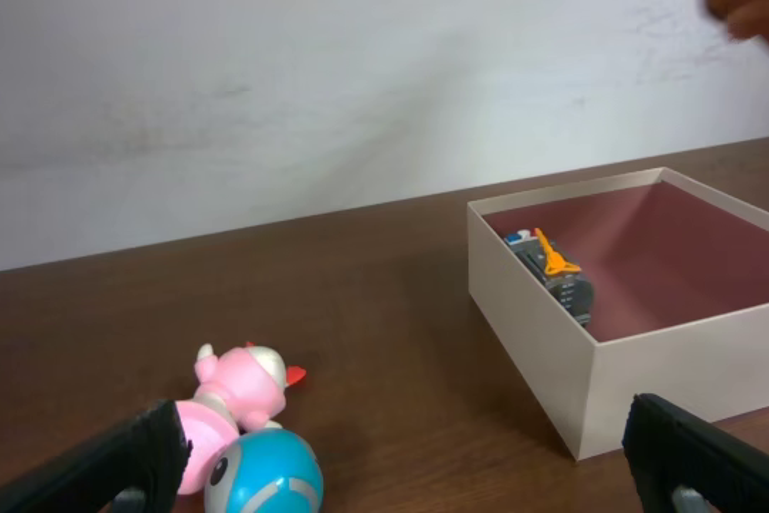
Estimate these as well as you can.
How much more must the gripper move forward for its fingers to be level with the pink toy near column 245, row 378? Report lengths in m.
0.167 m or so.
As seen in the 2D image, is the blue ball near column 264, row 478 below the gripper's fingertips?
Yes.
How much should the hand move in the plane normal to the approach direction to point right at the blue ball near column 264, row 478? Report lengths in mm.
Move the gripper 69 mm left and 119 mm down.
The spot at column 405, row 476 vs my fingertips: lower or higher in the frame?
The spot at column 405, row 476 is lower in the frame.
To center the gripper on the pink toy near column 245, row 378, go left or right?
I'd say left.
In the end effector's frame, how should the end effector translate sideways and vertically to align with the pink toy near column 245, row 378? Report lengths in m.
Aligning the claw with the pink toy near column 245, row 378 in the end effector's frame takes 0.108 m left and 0.133 m down.
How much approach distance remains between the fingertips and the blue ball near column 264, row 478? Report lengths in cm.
Something like 8.0 cm.
